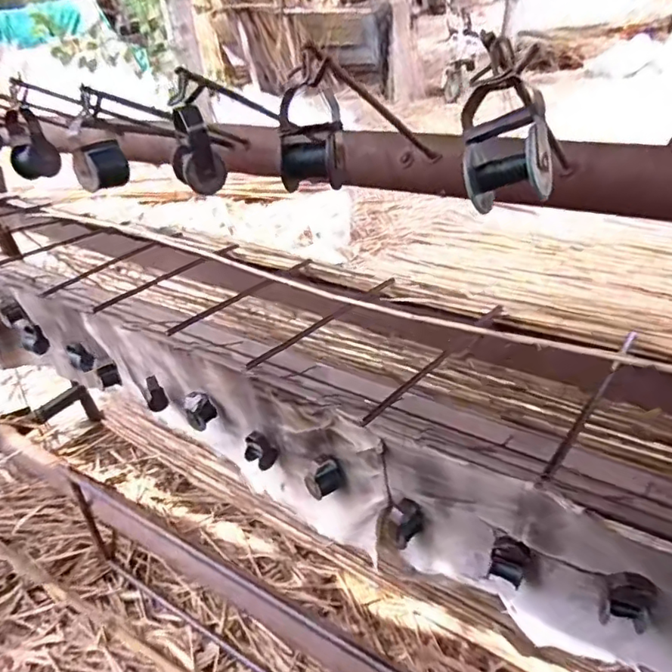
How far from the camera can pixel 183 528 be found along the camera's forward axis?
147.8 centimetres

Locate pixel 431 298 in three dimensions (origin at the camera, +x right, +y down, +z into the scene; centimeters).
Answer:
(13.0, -4.9, 74.1)

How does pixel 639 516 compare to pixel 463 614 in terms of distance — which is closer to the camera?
pixel 639 516

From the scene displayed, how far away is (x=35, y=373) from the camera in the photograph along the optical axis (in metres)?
2.372

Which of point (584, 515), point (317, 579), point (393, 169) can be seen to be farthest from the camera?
point (317, 579)

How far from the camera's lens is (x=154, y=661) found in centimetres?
115.2

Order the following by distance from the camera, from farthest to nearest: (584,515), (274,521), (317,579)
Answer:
(274,521)
(317,579)
(584,515)

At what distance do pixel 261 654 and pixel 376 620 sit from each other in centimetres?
27.4

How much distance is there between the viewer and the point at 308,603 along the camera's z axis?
122.8cm

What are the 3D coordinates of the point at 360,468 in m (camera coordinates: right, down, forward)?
(0.040, 0.216, 0.849)

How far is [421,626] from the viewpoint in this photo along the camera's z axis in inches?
47.45

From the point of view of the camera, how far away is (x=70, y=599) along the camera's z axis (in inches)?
49.89

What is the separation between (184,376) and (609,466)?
31.53 inches

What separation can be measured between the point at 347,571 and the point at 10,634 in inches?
31.77

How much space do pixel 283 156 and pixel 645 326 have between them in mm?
2135

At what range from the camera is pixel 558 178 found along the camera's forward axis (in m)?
0.587

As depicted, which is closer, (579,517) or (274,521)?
(579,517)

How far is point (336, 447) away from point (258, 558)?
74.6cm

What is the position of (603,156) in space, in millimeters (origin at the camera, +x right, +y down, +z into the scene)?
(285, -189, 594)

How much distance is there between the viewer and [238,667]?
113.1 cm

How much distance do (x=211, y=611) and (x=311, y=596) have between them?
0.838 ft

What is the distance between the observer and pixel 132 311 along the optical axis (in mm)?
1049

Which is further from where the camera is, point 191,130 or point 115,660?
point 115,660
